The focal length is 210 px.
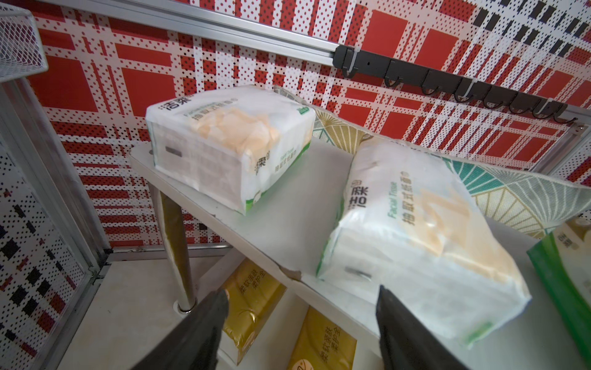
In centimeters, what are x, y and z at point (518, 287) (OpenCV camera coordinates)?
(9.6, 4.3, 9.1)

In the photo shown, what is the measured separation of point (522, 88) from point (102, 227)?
3.279 feet

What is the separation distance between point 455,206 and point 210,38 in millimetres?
321

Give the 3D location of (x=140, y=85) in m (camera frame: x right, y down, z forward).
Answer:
(-0.244, -0.141, 0.320)

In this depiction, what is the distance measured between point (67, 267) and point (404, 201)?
2.054 ft

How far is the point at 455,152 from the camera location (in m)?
0.566

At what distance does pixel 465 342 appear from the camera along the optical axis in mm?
112

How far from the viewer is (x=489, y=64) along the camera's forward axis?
422 mm

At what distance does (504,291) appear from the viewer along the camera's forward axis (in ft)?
0.302

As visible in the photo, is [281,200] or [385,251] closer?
[385,251]

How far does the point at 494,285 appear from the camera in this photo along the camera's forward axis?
93mm

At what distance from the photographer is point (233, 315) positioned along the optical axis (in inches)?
11.59

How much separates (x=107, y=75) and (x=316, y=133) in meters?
0.319

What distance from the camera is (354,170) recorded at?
150 mm

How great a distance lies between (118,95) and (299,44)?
0.290 meters

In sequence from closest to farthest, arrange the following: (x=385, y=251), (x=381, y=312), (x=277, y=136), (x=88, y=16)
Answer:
1. (x=381, y=312)
2. (x=385, y=251)
3. (x=277, y=136)
4. (x=88, y=16)

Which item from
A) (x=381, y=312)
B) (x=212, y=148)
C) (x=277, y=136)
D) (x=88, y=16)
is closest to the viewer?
(x=381, y=312)

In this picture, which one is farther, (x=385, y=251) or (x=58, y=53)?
(x=58, y=53)

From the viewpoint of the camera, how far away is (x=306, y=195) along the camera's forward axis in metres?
0.200

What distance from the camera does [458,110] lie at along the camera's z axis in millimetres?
479

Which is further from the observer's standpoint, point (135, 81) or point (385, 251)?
point (135, 81)

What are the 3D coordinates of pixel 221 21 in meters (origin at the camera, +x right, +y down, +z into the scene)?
(-0.099, -0.195, 0.268)

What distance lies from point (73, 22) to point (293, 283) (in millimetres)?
400
